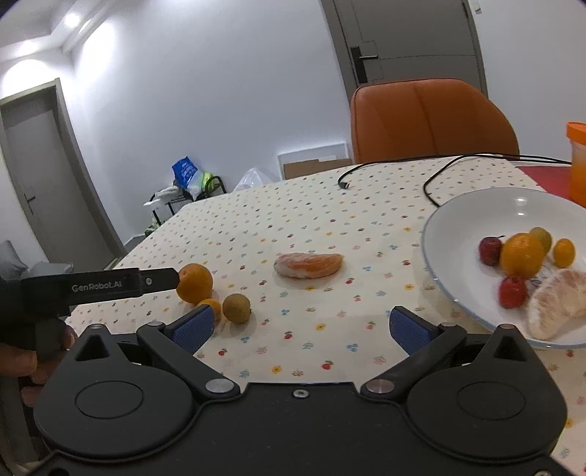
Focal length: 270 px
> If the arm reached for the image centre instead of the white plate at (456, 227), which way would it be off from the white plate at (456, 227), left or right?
left
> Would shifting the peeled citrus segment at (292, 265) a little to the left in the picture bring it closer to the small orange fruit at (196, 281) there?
yes
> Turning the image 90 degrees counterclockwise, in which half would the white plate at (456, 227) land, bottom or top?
top
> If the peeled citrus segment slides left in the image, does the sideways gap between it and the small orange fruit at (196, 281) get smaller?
yes
